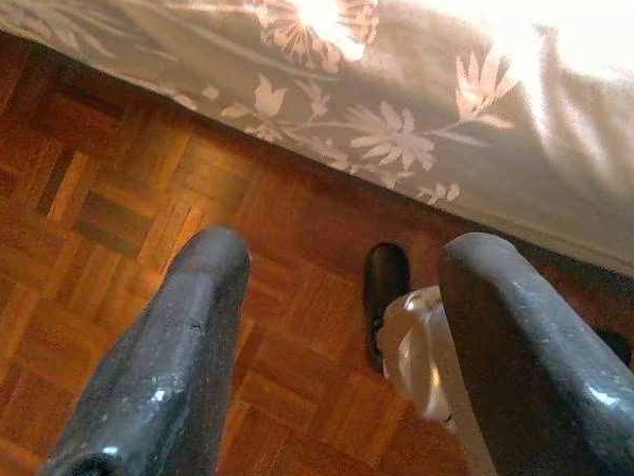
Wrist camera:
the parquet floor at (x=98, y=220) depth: 0.728 m.
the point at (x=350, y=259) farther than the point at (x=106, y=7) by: 0.377 m.
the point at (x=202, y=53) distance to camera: 0.327 m.
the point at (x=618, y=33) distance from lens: 0.248 m.
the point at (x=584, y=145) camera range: 0.270 m.
